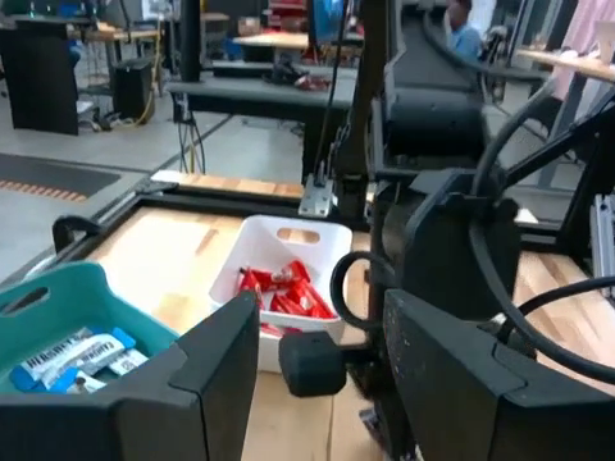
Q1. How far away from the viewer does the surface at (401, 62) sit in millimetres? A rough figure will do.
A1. approximately 290 millimetres

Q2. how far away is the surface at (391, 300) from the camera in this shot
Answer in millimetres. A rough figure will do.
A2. approximately 101 millimetres

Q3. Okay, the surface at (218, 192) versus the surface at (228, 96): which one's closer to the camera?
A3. the surface at (218, 192)

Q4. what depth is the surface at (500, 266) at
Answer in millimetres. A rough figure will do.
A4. approximately 204 millimetres

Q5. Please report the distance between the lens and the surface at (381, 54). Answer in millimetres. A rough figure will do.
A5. approximately 487 millimetres

